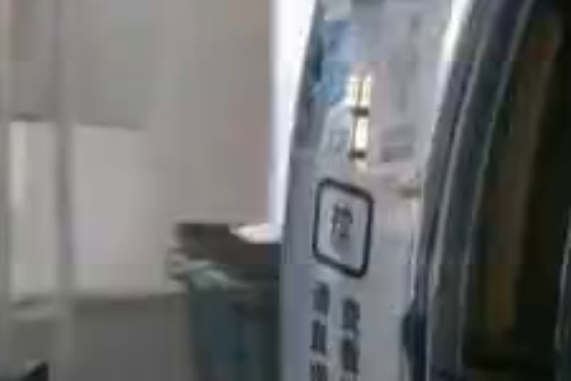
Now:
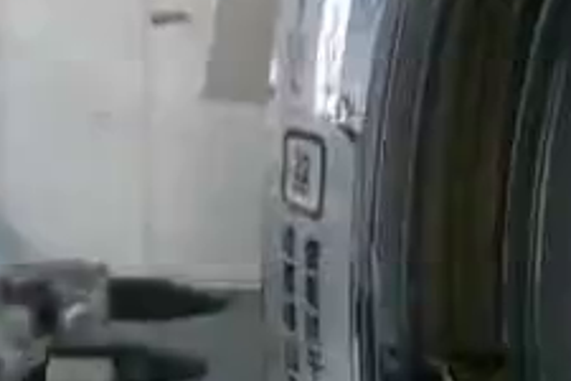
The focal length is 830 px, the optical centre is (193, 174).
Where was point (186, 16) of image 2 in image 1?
out of view
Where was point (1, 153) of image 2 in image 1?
out of view
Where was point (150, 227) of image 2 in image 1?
out of view
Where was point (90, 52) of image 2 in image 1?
out of view
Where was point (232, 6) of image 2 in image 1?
out of view
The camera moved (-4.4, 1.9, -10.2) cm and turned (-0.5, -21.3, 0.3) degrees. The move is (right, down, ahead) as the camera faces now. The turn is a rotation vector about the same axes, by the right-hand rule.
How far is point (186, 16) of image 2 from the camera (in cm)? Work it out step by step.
Same point in image 1: out of view, so can't triangulate
Depth by eye: about 326.7 cm
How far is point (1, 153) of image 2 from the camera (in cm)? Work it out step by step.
Same point in image 1: out of view, so can't triangulate
Depth by eye: about 336.7 cm
